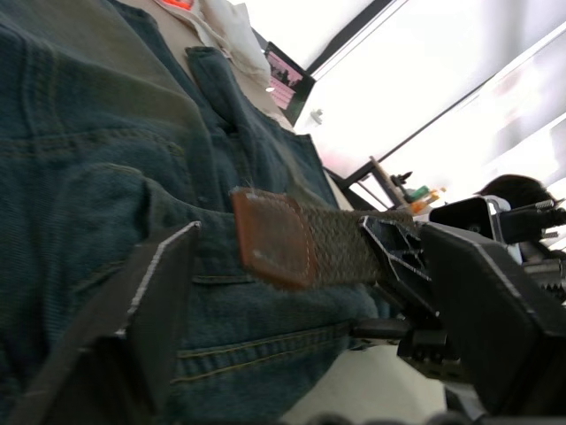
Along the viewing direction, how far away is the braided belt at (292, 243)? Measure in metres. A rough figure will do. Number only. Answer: 0.13
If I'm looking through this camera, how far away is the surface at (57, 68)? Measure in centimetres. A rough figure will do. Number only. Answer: 18
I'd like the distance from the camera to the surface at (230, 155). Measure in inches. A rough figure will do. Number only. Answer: 12
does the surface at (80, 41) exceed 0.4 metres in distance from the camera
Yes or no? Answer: no
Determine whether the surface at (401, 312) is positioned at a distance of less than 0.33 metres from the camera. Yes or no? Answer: yes
